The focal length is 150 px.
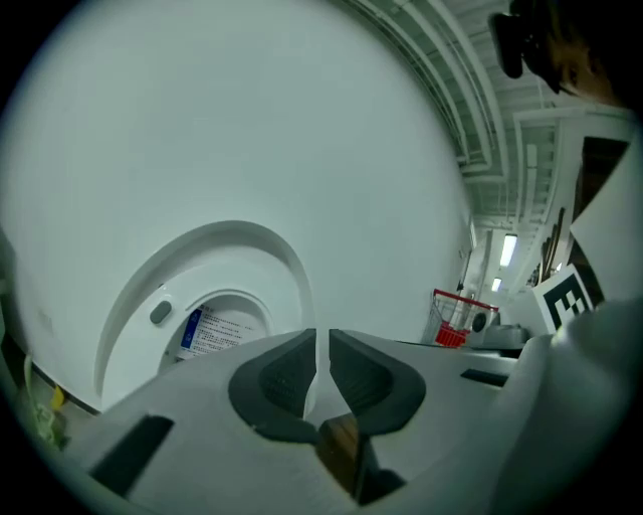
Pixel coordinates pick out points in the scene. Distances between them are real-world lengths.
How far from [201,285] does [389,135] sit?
76.7 centimetres

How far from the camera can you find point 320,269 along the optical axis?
1.305 ft

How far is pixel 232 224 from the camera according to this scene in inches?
9.57

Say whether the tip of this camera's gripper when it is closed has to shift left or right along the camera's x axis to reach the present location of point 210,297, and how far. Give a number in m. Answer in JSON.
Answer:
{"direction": "left", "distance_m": 0.211}

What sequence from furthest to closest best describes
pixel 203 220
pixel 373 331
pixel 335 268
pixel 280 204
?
1. pixel 373 331
2. pixel 335 268
3. pixel 280 204
4. pixel 203 220

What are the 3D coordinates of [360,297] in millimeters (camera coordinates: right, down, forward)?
(133, 144, 506)

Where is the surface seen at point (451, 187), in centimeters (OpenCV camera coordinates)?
(106.2, -55.7, 95.7)

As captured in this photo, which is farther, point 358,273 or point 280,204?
point 358,273

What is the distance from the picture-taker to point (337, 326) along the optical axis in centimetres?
46.5

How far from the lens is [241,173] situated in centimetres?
25.5

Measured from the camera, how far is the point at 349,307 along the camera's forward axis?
48.5 cm

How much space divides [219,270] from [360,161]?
18.43 inches

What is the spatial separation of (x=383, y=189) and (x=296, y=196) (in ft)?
1.092

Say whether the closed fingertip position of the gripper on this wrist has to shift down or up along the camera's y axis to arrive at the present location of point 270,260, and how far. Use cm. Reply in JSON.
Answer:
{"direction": "up", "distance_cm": 4.4}

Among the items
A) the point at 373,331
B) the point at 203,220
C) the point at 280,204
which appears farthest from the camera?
the point at 373,331

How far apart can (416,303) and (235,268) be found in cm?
91.1

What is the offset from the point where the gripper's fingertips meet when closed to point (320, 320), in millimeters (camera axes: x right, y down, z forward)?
(-10, 137, 315)

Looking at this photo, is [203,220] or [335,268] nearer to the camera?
[203,220]

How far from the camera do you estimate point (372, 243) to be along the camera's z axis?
19.59 inches

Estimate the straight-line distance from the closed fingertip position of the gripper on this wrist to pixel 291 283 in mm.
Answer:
243

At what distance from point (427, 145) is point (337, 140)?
0.774 m

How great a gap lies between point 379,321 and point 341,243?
0.403m

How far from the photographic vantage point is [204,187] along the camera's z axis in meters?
0.222

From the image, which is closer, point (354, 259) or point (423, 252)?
point (354, 259)

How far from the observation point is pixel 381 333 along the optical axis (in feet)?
2.024

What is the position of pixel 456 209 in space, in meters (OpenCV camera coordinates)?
(1.206, -0.411, 1.064)

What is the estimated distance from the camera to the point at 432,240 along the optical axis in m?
0.790
